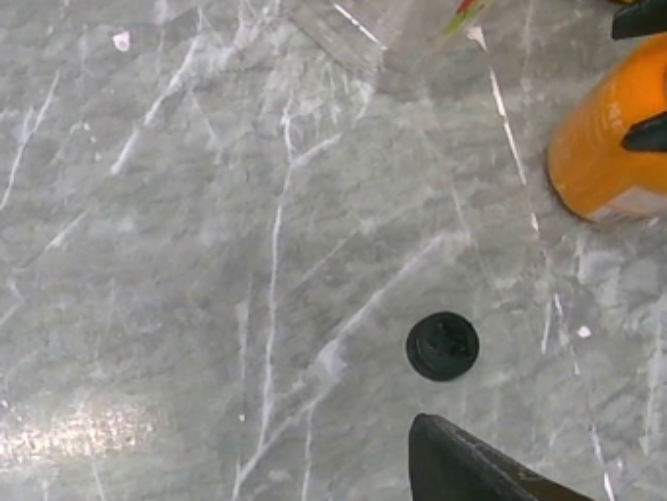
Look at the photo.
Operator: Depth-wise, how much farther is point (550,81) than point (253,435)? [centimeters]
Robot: 9.0
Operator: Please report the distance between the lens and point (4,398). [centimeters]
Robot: 30.6
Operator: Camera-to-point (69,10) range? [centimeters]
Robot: 37.1
